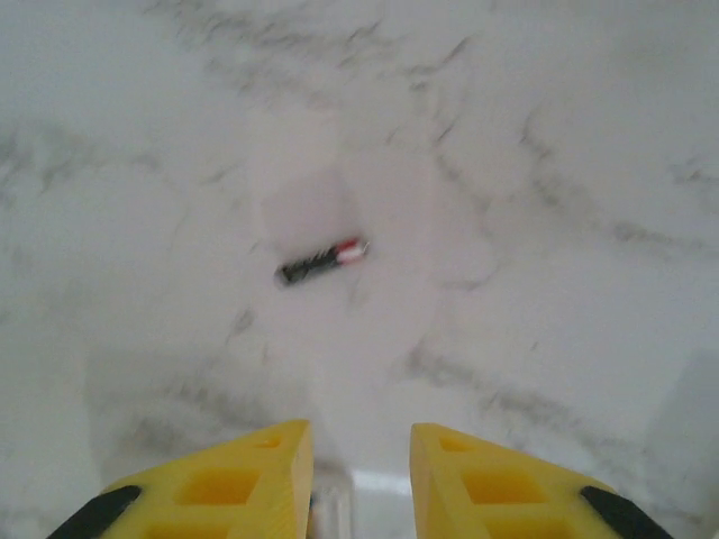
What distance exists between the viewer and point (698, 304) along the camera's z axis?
164 mm

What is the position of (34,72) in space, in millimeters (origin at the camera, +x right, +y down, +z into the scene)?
(-179, -111, 241)

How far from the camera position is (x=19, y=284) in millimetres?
250

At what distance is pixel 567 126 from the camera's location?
173mm

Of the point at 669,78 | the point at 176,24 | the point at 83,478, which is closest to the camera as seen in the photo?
the point at 669,78

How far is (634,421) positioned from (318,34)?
210 mm

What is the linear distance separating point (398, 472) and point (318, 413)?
4.4 cm

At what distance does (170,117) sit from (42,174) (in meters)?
0.088

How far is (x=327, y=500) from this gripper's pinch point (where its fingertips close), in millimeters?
133

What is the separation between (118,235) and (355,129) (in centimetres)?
13.7

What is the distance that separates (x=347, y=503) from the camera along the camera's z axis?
20.3 cm

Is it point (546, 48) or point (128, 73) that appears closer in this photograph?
point (546, 48)

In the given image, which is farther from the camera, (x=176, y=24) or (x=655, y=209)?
(x=176, y=24)

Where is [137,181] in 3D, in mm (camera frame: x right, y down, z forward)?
(-114, -47, 226)

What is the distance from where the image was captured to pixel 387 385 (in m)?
0.196

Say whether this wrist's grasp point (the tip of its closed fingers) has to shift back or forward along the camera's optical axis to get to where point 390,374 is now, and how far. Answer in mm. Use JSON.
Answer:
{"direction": "forward", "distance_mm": 102}

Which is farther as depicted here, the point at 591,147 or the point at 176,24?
the point at 176,24

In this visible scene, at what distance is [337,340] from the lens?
201 millimetres

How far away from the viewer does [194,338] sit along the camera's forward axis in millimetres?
221

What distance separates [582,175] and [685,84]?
47 millimetres

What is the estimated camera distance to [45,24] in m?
0.238

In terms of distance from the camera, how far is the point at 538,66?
0.175 metres

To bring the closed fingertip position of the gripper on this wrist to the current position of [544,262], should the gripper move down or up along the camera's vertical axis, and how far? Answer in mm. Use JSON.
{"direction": "up", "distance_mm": 40}

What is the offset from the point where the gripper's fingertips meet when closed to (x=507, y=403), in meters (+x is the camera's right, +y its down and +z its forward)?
(0.061, 0.018, 0.090)

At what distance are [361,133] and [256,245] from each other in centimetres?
7.1

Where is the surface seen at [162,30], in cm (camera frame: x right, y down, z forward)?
(-9.8, -12.1, 21.9)

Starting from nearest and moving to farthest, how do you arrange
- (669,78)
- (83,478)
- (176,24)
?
(669,78) < (176,24) < (83,478)
